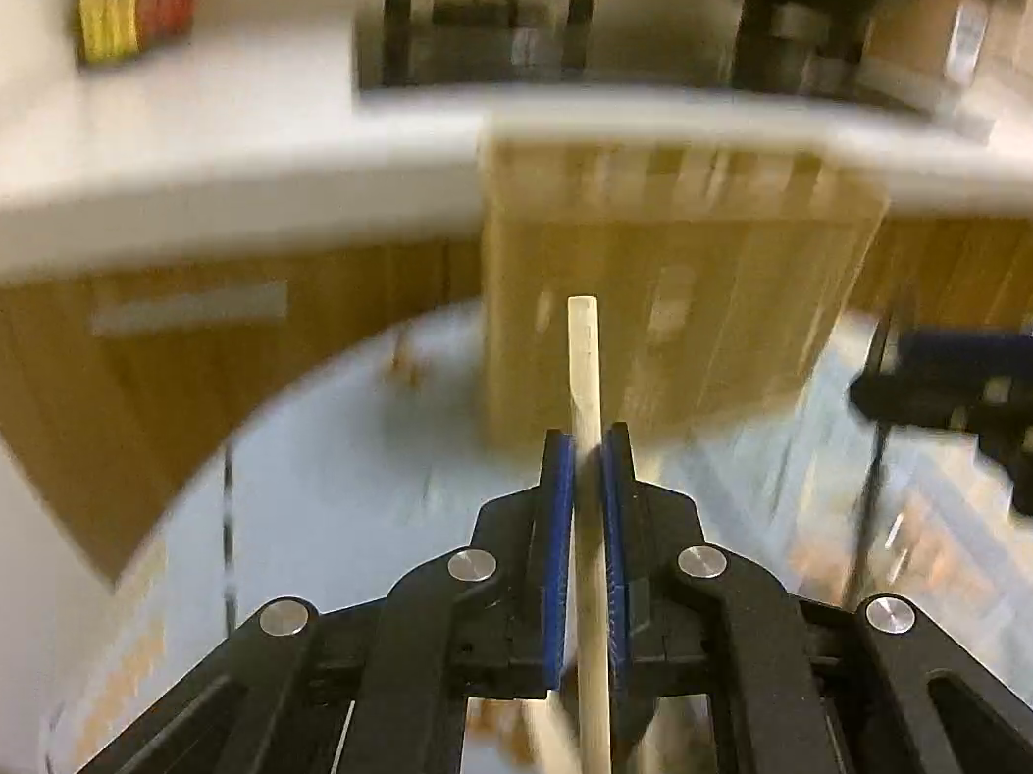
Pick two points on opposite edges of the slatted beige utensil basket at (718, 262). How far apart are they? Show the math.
True span ≈ 15.1 cm
Edge pixels: (682, 430), (685, 144)
Span in pixels = √((685 − 682)² + (430 − 144)²) = 286 px
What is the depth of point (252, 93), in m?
0.383
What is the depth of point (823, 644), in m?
0.067
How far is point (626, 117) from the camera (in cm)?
40.8
